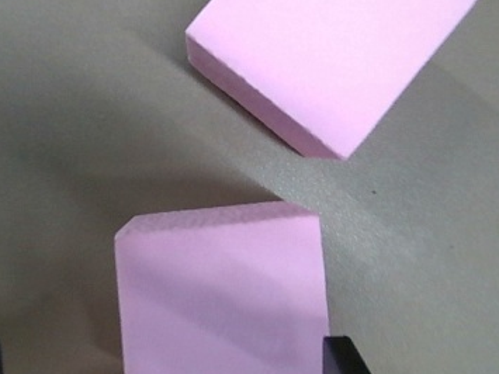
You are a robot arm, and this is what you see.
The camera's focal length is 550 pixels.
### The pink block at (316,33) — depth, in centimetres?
The camera sees the pink block at (316,33) at a depth of 15.7 centimetres.

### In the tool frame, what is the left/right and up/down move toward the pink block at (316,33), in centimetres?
To line the gripper up with the pink block at (316,33), it should move 4.5 centimetres right and 9.3 centimetres up.

